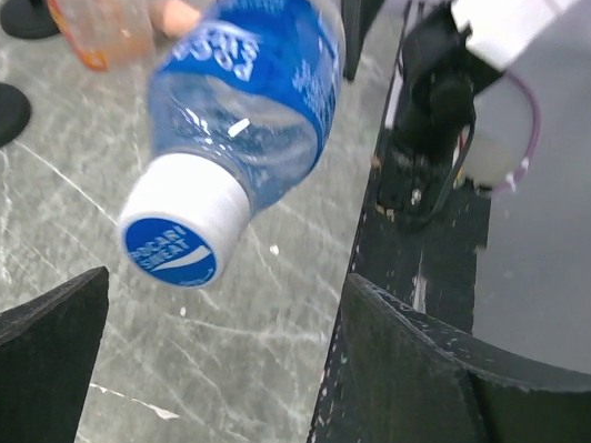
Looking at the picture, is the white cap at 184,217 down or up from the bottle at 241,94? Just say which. down
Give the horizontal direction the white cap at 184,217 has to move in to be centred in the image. right
